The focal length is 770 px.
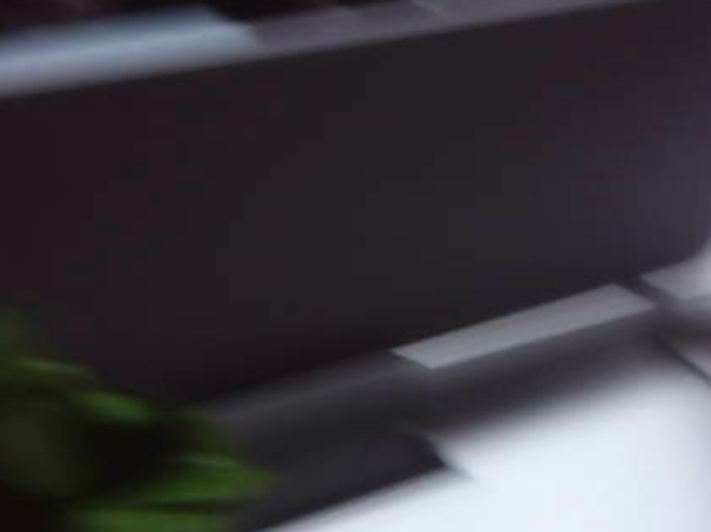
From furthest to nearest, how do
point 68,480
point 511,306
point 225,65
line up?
point 511,306 → point 225,65 → point 68,480

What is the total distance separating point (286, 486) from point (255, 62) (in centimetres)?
35.6

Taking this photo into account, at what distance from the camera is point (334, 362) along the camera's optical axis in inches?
28.40

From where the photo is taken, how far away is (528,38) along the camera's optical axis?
0.619m

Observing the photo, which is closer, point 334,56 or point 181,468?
point 181,468

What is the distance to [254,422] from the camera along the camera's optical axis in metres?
0.669

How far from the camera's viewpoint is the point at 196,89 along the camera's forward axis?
0.537 m

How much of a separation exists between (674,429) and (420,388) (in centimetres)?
24.3

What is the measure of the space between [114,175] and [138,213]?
3.4 cm

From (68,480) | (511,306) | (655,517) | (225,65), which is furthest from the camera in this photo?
(511,306)

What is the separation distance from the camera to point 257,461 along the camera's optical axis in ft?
2.269

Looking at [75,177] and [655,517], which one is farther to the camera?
[655,517]

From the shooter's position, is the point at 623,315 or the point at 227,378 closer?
the point at 227,378

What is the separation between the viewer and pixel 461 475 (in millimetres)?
675

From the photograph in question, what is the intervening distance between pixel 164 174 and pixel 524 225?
1.107 ft

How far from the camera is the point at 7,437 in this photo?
0.311m

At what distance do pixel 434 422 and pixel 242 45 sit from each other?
38.4 cm

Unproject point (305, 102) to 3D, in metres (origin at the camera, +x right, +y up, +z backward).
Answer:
(-0.036, 0.119, -0.574)

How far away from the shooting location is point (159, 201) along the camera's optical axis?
0.570m

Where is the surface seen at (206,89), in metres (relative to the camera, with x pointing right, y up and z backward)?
(-0.101, 0.120, -0.540)

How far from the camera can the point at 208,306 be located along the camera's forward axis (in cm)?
63.6

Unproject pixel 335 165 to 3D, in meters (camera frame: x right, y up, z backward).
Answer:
(-0.015, 0.078, -0.612)

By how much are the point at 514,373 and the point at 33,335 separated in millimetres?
452
